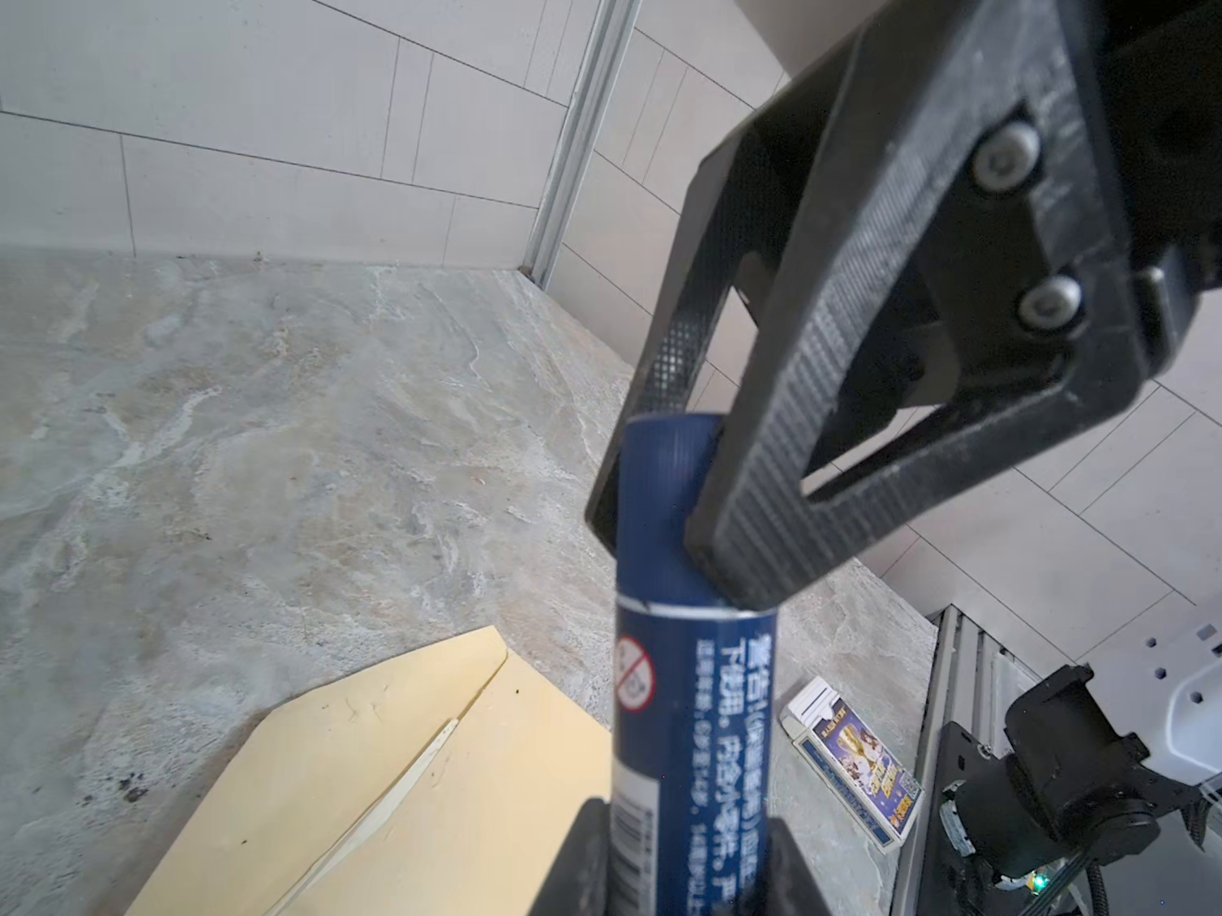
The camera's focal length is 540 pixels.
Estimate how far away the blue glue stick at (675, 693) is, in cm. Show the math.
True size ≈ 2.3 cm
Edges: (613, 692), (772, 696)
Size in the image = √((772 − 613)² + (696 − 692)²) = 159 px
Distance from the camera = focal length × true size / size in the image = 540 × 2.3 / 159 = 7.8 cm
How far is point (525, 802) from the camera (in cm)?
28.7
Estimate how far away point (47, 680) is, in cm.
23.1
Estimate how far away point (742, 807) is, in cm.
7.6
